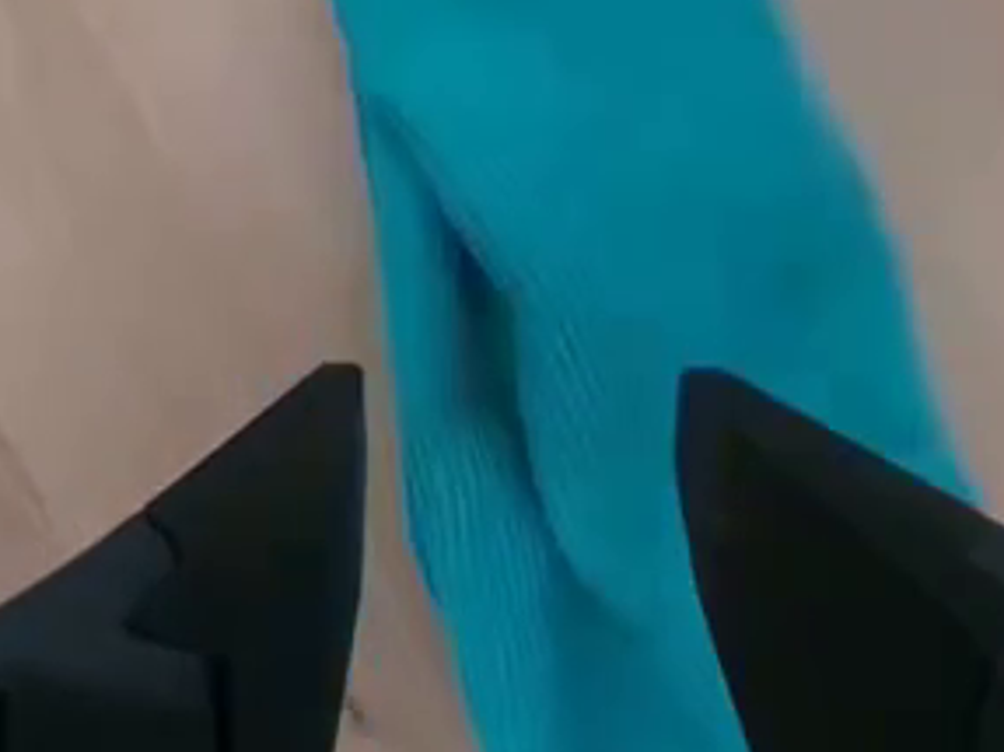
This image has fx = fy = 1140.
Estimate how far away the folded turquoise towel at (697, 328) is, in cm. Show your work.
Physical size ≈ 8.2 cm
Edge pixels: (396, 417), (899, 269)
Apparent size = √((899 - 396)² + (417 - 269)²) = 524 px
Depth = focal length · physical size / apparent size = 1140 · 8.2 / 524 = 17.8 cm
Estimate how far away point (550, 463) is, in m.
0.166
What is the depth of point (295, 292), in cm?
20.2
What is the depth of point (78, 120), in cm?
20.4
